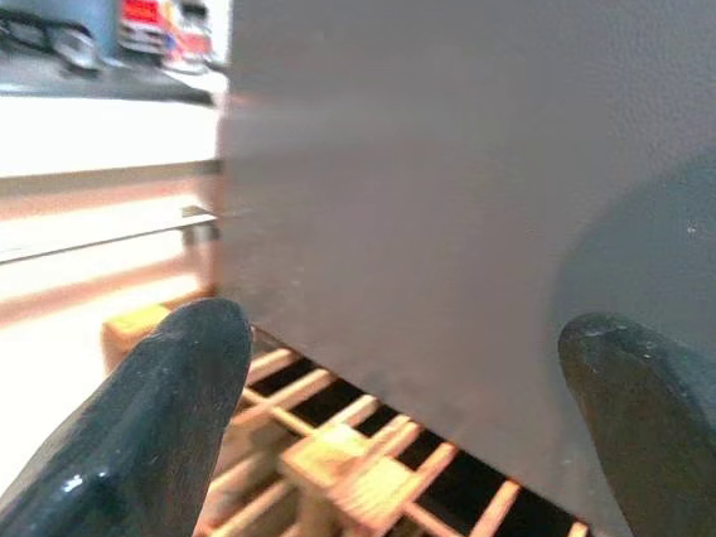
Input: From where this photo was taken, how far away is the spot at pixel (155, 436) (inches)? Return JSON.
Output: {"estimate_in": 2.4}
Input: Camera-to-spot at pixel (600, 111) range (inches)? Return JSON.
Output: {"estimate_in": 9.9}
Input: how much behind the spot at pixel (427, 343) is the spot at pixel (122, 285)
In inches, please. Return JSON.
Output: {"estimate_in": 2.6}
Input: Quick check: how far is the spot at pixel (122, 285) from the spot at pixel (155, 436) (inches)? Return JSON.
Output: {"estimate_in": 15.4}
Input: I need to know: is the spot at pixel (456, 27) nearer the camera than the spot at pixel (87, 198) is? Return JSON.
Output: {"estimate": true}
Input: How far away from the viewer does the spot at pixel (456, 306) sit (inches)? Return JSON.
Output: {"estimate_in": 12.9}
